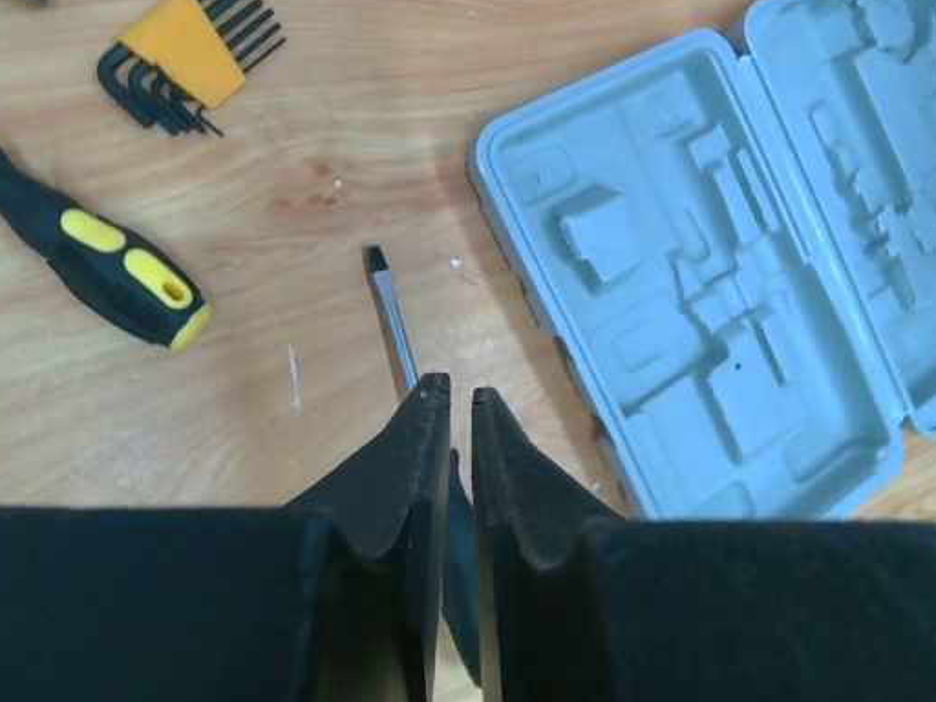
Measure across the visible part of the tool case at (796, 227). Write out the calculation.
True span ≈ 19.5 cm
Endpoints: (706, 29), (902, 460)
Span in pixels = √((902 - 706)² + (460 - 29)²) = 473 px
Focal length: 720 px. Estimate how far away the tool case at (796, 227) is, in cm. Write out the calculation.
Depth = focal length × true span / span in pixels = 720 × 19.5 / 473 = 29.7 cm
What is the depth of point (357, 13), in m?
0.258
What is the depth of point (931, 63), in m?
0.330
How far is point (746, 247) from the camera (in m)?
0.291
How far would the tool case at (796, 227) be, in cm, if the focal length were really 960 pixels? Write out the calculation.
Depth = focal length × true span / span in pixels = 960 × 19.5 / 473 = 39.6 cm
